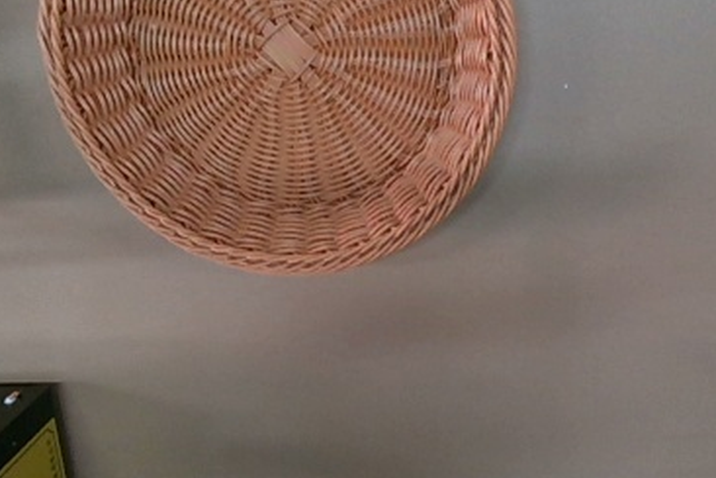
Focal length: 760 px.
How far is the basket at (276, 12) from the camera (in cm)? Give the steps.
True size ≈ 29.3 cm
Opposite edges: (40, 32), (513, 32)
Size in pixels = 513 - 40 = 473 px
Distance = focal length · true size / size in pixels = 760 · 29.3 / 473 = 47.1 cm
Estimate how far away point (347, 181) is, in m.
0.540
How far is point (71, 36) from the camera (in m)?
0.477
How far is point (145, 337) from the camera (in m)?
0.580
